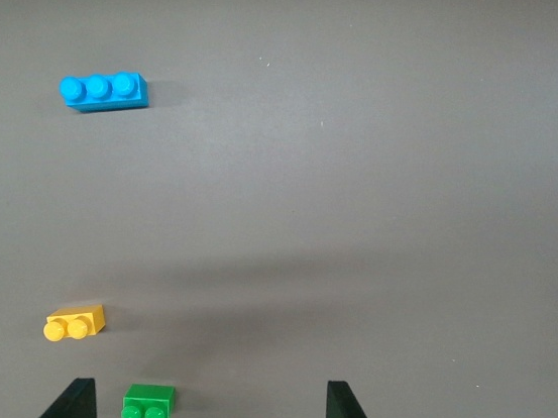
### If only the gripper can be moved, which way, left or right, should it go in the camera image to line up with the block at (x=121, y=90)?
left

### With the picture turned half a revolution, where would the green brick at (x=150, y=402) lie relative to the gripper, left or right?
right

